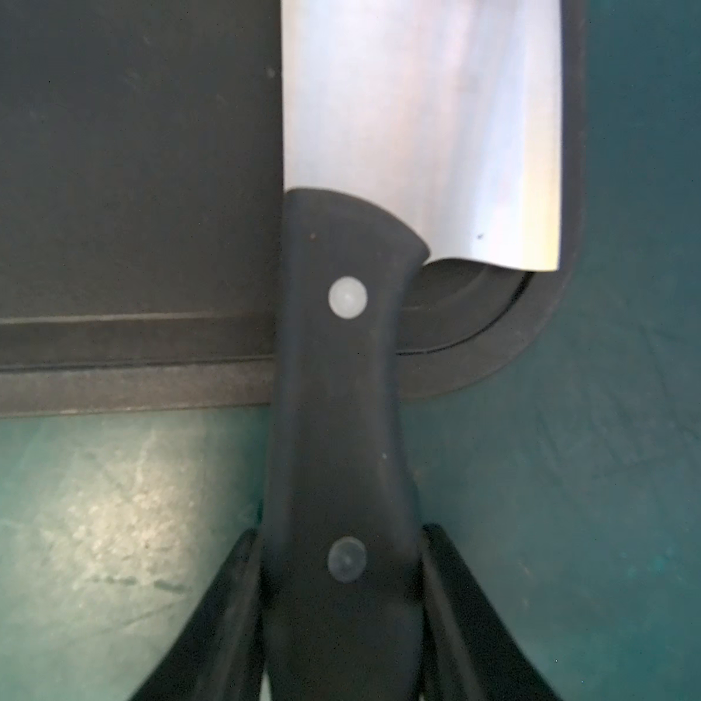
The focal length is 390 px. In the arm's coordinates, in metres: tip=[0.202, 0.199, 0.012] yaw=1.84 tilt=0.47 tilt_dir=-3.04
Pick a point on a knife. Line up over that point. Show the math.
Knife: pixel (338, 387)
Spot straight below the gripper: (329, 563)
Offset right in the picture ≈ 0.001 m
Offset up in the picture ≈ 0.040 m
Picture right, in the arm's axes = (cos(yaw), sin(yaw)) = (cos(1.84), sin(1.84)) = (-0.266, 0.964)
Picture up, in the arm's axes = (-sin(yaw), cos(yaw)) = (-0.964, -0.266)
Move = offset right · picture right + offset up · picture up = 0.001 · (-0.266, 0.964) + 0.040 · (-0.964, -0.266) = (-0.039, -0.010) m
Goal = tip + move = (0.202, 0.199) + (-0.039, -0.010) = (0.163, 0.189) m
Length of the move = √((-0.039)² + (-0.010)²) = 0.040 m
Already lined up (within 0.02 m)? 0.040 ≥ 0.02, so no
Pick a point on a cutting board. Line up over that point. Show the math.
Cutting board: pixel (11, 181)
Spot straight below the gripper: (329, 563)
Offset right in the picture ≈ -0.074 m
Offset up in the picture ≈ 0.084 m
Picture right, in the arm's axes = (cos(yaw), sin(yaw)) = (cos(1.84), sin(1.84)) = (-0.266, 0.964)
Picture up, in the arm's axes = (-sin(yaw), cos(yaw)) = (-0.964, -0.266)
Move = offset right · picture right + offset up · picture up = -0.074 · (-0.266, 0.964) + 0.084 · (-0.964, -0.266) = (-0.061, -0.094) m
Goal = tip + move = (0.202, 0.199) + (-0.061, -0.094) = (0.141, 0.105) m
Length of the move = √((-0.061)² + (-0.094)²) = 0.112 m
Already lined up (within 0.02 m)? 0.112 ≥ 0.02, so no
